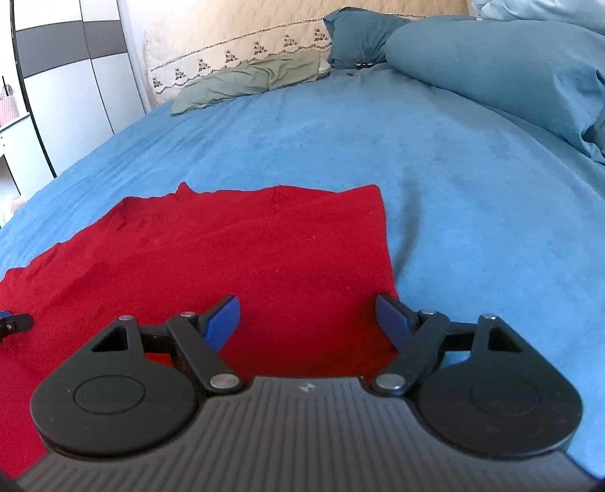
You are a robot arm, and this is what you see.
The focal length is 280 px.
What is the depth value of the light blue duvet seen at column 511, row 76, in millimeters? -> 258 millimeters
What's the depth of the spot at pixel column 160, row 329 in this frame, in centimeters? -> 8.1 centimeters
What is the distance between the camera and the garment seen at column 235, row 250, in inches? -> 6.3 inches
